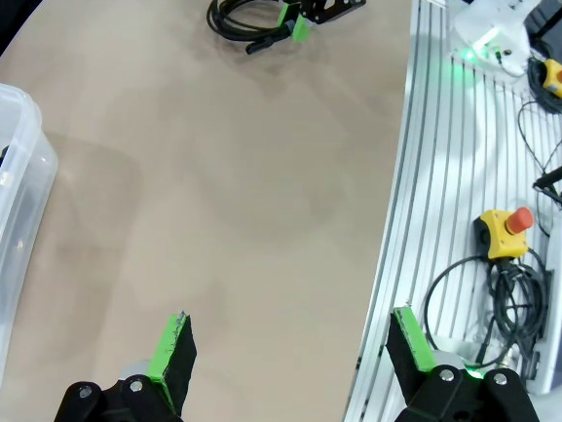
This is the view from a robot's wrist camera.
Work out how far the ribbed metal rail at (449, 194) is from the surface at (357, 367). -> I get 33.5 cm.
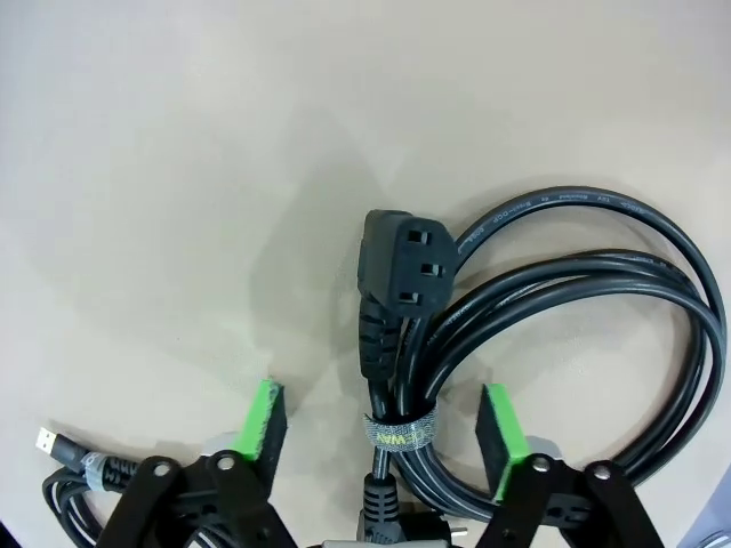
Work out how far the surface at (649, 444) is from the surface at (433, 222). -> I get 16.3 cm.
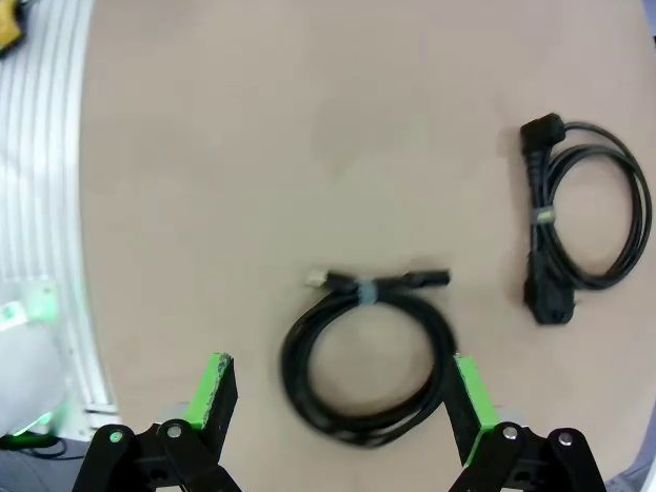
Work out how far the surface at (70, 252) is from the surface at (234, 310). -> I get 29.7 cm.
